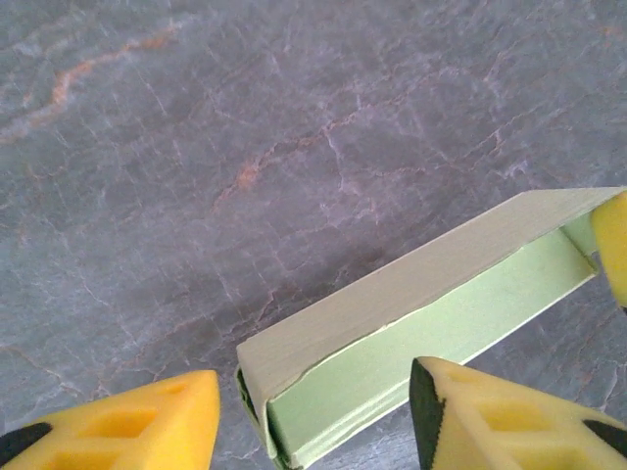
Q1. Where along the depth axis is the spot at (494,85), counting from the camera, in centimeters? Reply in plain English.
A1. In this image, the depth of the spot at (494,85) is roughly 30.2 cm.

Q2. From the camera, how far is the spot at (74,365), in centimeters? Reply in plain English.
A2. Relative to the camera, the spot at (74,365) sits at a depth of 19.8 cm.

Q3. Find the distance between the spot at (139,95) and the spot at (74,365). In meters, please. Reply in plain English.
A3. Going straight from the spot at (139,95) to the spot at (74,365) covers 0.155 m.

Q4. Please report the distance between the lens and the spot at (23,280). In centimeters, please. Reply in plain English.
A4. The spot at (23,280) lies at roughly 19.7 cm from the camera.

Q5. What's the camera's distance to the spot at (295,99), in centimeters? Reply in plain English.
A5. From where the picture was taken, the spot at (295,99) is about 25.4 cm away.

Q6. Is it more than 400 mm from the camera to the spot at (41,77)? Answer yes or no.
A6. no

